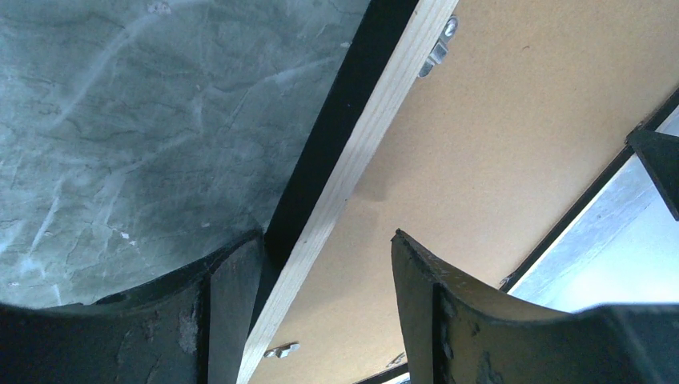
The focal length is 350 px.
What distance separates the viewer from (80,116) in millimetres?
90

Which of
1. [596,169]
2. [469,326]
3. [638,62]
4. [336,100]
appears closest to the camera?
[469,326]

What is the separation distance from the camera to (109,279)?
0.125m

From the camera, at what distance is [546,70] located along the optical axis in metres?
0.175

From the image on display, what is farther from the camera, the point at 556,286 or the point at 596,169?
the point at 556,286

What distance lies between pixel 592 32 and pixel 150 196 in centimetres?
22.0

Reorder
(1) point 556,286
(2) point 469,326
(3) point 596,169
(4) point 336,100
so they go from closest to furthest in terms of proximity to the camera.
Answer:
(2) point 469,326
(4) point 336,100
(3) point 596,169
(1) point 556,286

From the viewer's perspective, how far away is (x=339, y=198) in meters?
0.139

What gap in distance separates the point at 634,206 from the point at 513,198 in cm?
50.3

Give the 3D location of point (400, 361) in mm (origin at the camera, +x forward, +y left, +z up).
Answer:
(347, -63, -168)

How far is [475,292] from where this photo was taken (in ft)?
0.264

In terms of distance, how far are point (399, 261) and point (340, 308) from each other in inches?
3.91

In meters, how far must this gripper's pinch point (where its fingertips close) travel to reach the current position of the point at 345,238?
0.026

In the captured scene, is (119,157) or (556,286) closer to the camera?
(119,157)

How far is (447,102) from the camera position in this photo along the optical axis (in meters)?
0.152

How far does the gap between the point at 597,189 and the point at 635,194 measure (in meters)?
0.285

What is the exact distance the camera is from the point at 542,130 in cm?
21.1

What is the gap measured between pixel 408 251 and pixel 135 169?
0.090 m

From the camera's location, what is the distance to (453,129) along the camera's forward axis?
165 millimetres

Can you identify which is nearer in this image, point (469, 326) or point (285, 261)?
point (469, 326)

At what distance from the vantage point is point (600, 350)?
0.116ft

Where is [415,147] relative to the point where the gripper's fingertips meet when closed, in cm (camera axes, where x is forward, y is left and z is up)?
(0.9, -4.2, 3.9)

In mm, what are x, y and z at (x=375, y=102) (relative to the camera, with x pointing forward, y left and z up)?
(119, -13, 32)

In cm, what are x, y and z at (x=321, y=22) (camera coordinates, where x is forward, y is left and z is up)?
(10.8, 0.5, 5.4)

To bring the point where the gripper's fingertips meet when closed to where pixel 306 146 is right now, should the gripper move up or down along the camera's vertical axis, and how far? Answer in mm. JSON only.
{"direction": "up", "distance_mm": 36}

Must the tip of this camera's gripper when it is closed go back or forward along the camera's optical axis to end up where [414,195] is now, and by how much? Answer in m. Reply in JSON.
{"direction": "forward", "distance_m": 0.033}

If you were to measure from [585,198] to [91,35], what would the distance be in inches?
15.39
